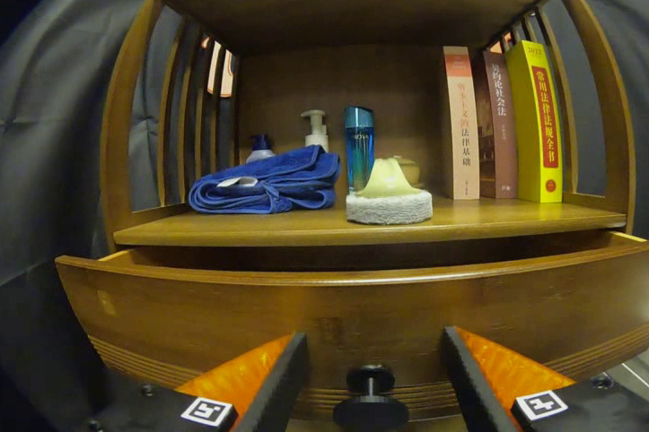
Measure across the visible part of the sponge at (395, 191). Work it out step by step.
Actual size ≈ 7.3 cm
Edges: (352, 191), (428, 191)
Size in the image = 428 − 352 = 76 px
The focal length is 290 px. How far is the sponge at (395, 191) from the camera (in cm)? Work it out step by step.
Depth = focal length × actual size / size in the image = 290 × 7.3 / 76 = 27.9 cm
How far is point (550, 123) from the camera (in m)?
0.356
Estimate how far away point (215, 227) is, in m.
0.274
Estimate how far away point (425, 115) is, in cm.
61.1
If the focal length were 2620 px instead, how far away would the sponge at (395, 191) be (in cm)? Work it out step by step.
Depth = focal length × actual size / size in the image = 2620 × 7.3 / 76 = 251.7 cm
